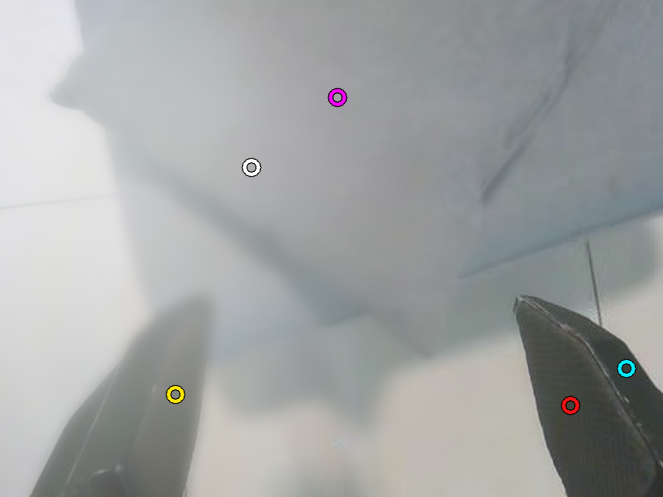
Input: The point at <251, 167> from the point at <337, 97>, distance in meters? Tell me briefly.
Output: 0.068 m or so.
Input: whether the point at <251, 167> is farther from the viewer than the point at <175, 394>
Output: yes
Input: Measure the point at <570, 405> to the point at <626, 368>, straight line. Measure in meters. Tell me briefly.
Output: 0.013 m
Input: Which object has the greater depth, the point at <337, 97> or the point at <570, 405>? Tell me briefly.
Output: The point at <337, 97>.
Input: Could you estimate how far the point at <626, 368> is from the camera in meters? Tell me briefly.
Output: Somewhere near 0.083 m.
